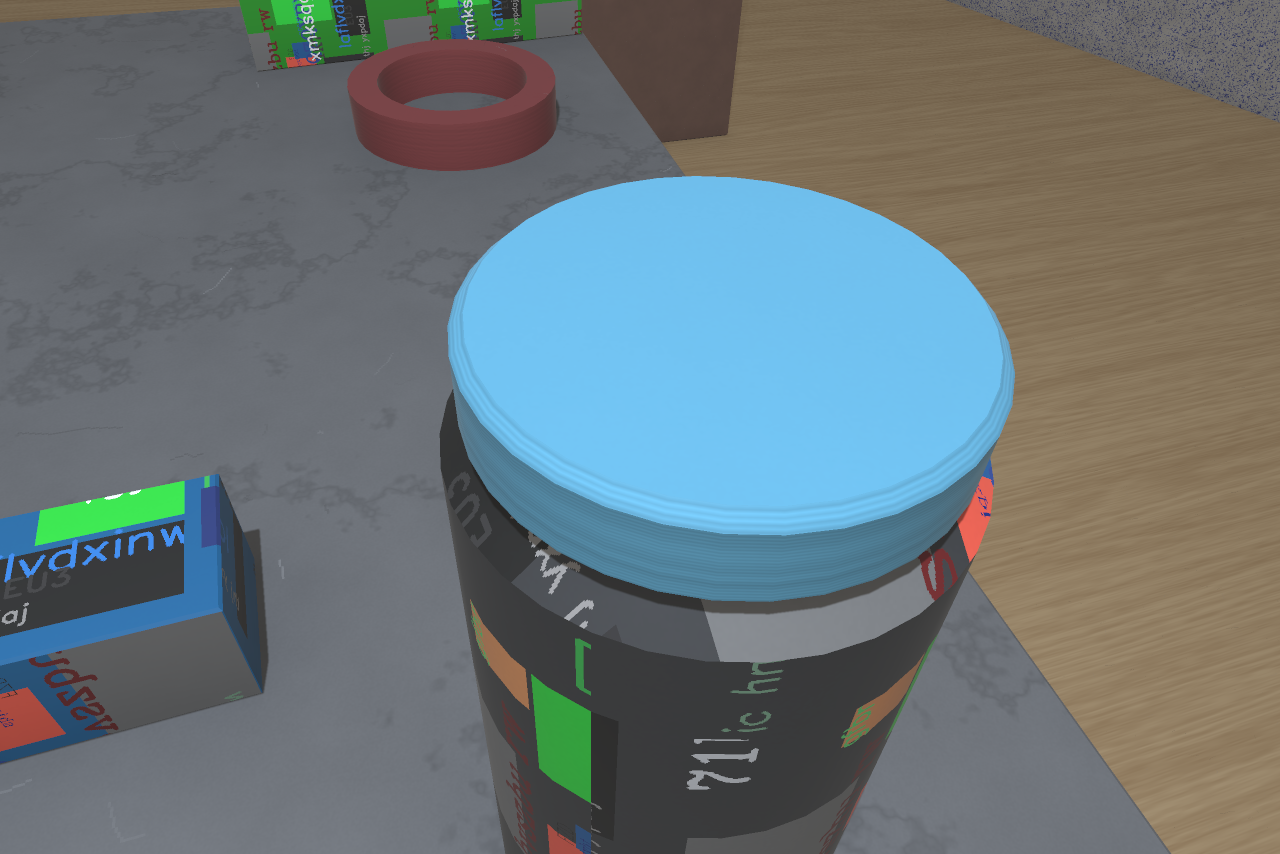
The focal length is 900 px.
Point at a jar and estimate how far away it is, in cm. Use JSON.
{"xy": [709, 506], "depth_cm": 8.7}
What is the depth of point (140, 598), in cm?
21.2
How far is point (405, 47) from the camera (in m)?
0.489
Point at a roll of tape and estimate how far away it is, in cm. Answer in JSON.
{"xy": [459, 129], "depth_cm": 42.8}
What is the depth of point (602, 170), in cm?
44.8
